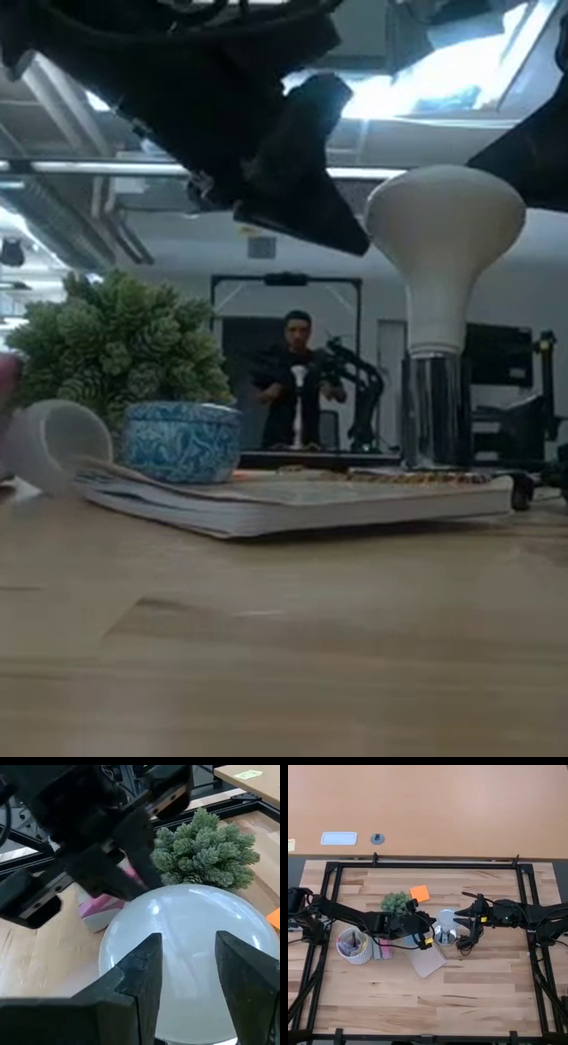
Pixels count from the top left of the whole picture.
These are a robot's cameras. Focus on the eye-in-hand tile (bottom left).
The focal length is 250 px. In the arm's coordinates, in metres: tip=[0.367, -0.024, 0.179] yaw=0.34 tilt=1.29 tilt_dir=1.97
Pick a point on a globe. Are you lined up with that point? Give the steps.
Globe: at (186, 932)
Going straight down, the gripper lands at: (199, 982)
Error right in the image ≈ -0.003 m
Error up in the image ≈ 0.027 m
Image right, in the arm's axes = (cos(yaw), sin(yaw)) = (cos(0.34), sin(0.34)) = (0.943, 0.333)
Image up, in the arm's axes = (-sin(yaw), cos(yaw)) = (-0.333, 0.943)
Move = error right × image right + error up × image up = -0.003 × (0.943, 0.333) + 0.027 × (-0.333, 0.943) = (-0.012, 0.024) m
Target = tip + move = (0.367, -0.024) + (-0.012, 0.024) = (0.355, 0.000) m
Distance to move = √((-0.012)² + 0.024²) = 0.027 m
Lined up (within 0.02 m)? 0.027 ≥ 0.02, so no
